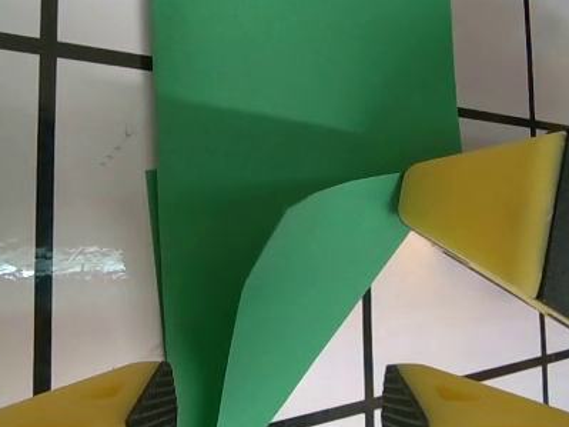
<question>Estimate the distance from the camera to the paper near [288, 52]. Answer in inches.</question>
<answer>6.7</answer>
<question>Estimate the distance from the camera to the surface at [33, 336]. Answer in inches.</question>
<answer>5.0</answer>
<question>Estimate the distance from the camera to the surface at [99, 63]. Answer in inches.</question>
<answer>5.4</answer>
<question>Estimate the distance from the camera to the surface at [2, 270]. Answer in inches.</question>
<answer>4.9</answer>
<question>Estimate the distance from the camera to the surface at [313, 109]. Answer in inches.</question>
<answer>6.9</answer>
<question>Estimate the distance from the camera to the surface at [280, 399]. Answer in inches.</question>
<answer>6.3</answer>
<question>I need to know: is the surface at [27, 223] nearer the camera than the surface at [528, 4] is? (Y/N)</question>
<answer>Y.</answer>
